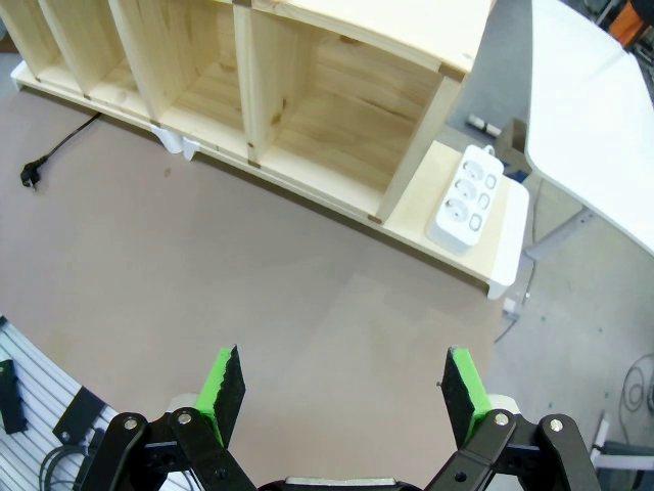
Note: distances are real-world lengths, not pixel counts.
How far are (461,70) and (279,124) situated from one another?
320 mm

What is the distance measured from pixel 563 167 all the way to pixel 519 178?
114.8 cm

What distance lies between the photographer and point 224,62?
57.1cm

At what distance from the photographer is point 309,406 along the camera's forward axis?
0.467 metres

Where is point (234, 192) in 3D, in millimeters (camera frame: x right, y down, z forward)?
(-147, -97, 568)

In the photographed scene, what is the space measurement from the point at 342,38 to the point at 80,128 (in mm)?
520

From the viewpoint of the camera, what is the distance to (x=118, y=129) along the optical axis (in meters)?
0.589

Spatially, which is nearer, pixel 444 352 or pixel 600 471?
pixel 444 352

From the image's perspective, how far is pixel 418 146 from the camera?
350 millimetres

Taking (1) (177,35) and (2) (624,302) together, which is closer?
(1) (177,35)

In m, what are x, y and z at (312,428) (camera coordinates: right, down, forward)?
(-0.020, 0.231, 0.456)

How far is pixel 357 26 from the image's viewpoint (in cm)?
25.2

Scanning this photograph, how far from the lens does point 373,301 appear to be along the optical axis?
0.531 metres

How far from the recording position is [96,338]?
45.8cm

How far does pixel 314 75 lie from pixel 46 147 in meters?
0.541

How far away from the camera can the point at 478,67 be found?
6.965ft

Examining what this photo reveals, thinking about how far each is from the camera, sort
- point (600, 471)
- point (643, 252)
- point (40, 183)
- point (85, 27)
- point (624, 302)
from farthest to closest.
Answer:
point (643, 252)
point (624, 302)
point (600, 471)
point (40, 183)
point (85, 27)

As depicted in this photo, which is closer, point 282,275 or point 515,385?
point 282,275

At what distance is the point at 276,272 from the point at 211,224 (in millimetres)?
127

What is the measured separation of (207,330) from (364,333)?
21.9cm

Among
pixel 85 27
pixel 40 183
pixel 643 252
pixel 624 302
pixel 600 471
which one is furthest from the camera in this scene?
pixel 643 252

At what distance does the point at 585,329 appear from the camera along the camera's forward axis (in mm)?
1536

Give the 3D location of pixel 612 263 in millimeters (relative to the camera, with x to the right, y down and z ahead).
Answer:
(1670, 53, 1710)
